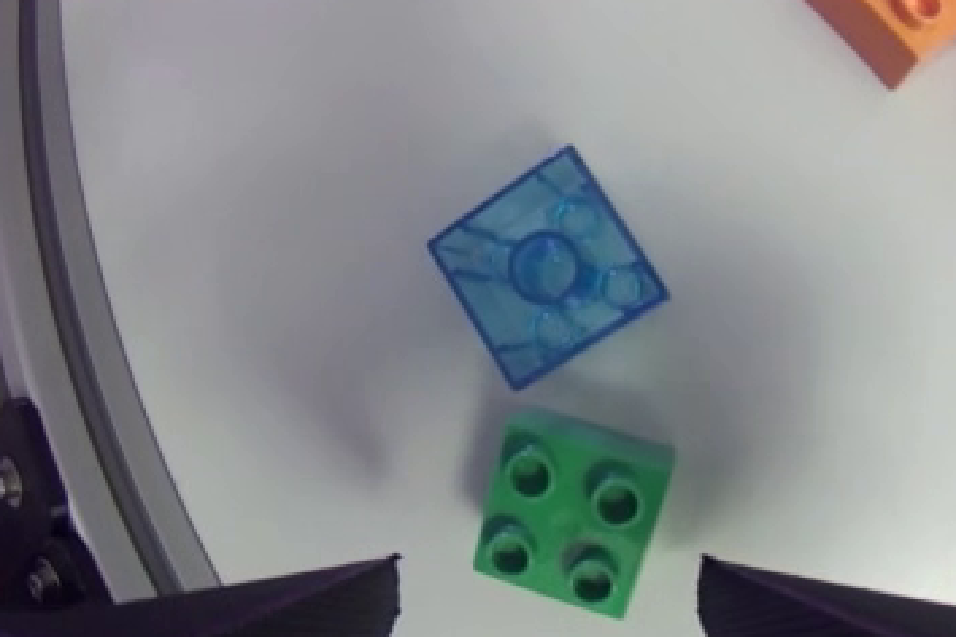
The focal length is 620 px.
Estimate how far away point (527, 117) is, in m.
0.121
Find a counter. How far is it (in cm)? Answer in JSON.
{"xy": [935, 446], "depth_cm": 11.2}
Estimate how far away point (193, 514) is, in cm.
15.9
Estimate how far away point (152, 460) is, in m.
0.154
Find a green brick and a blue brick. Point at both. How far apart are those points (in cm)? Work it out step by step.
Green brick: pixel (579, 511), depth ≈ 11.0 cm
Blue brick: pixel (546, 265), depth ≈ 10.3 cm
Offset in the image plane ≈ 4.3 cm
Depth offset = 11.0 - 10.3 = 0.7 cm
Total distance = sqrt(offset in the image plane^2 + depth offset^2) = sqrt(4.3^2 + 0.7^2) = 4.4 cm
